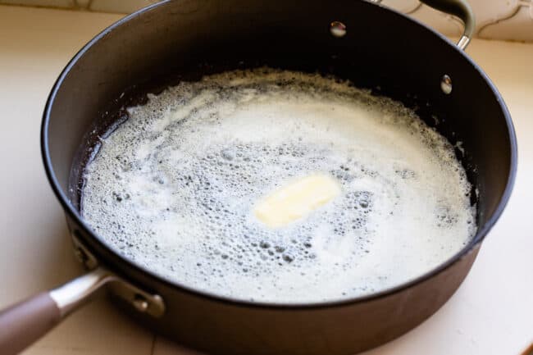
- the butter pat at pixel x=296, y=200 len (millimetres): 52
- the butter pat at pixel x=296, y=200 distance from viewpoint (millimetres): 615
